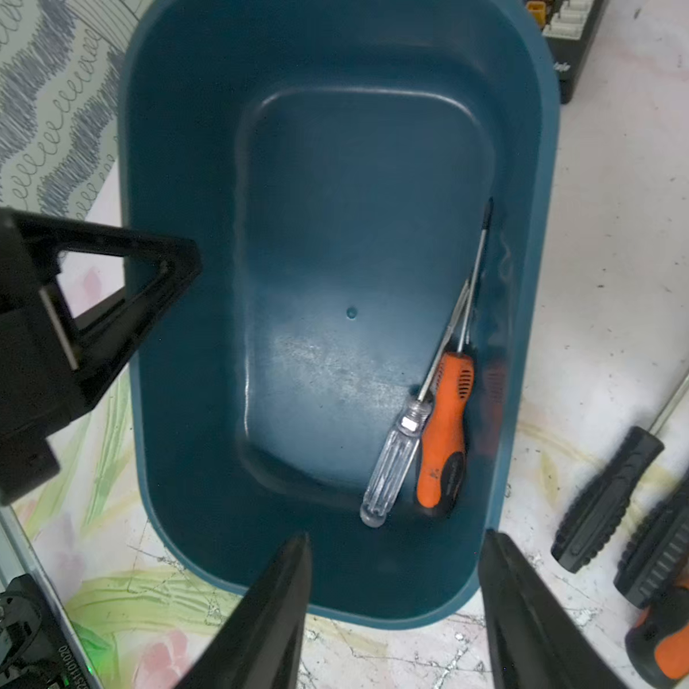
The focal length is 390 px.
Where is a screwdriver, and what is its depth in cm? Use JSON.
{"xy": [593, 518], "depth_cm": 18.7}
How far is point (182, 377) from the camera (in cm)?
19.6
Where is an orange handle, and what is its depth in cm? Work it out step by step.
Location: (444, 436)
Endpoints: (437, 507), (453, 353)
Size in pixels = √((453 - 437)² + (507 - 353)²) = 155 px
True size ≈ 7.4 cm
Depth = focal length × true size / size in pixels = 390 × 7.4 / 155 = 18.6 cm
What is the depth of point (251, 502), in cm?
22.3
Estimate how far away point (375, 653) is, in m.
0.230
